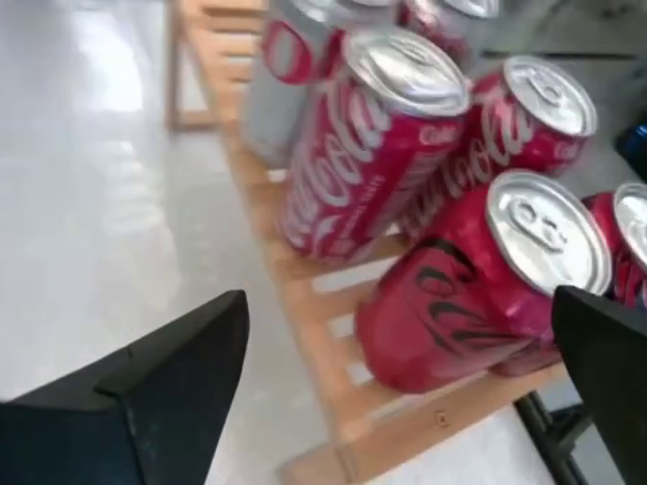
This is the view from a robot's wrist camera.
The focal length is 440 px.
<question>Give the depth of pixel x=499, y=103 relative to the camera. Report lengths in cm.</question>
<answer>19.2 centimeters</answer>
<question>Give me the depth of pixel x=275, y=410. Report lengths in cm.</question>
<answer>37.6 centimeters</answer>
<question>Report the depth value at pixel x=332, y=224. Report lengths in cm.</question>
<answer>21.4 centimeters</answer>
